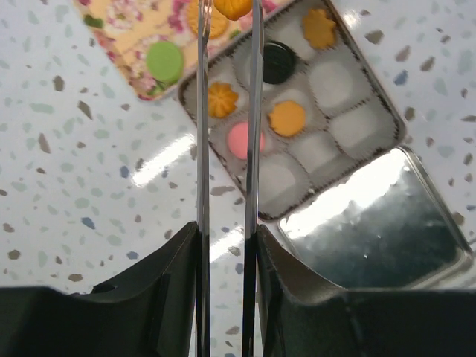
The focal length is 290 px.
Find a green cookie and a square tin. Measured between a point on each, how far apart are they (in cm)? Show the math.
Green cookie: pixel (165, 59), depth: about 33.7 cm
Square tin: pixel (364, 123), depth: about 33.7 cm
Gap across the image: about 24.4 cm
Depth gap = 33.7 - 33.7 = 0.0 cm
Straight-line distance = sqrt(gap across the image^2 + depth gap^2) = sqrt(24.4^2 + 0.0^2) = 24.4 cm
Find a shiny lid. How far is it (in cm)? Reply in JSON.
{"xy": [379, 230], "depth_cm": 36.3}
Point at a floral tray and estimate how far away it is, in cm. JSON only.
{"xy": [126, 30], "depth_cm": 34.0}
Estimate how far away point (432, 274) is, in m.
0.37
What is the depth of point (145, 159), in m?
0.37
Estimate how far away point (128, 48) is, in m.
0.34
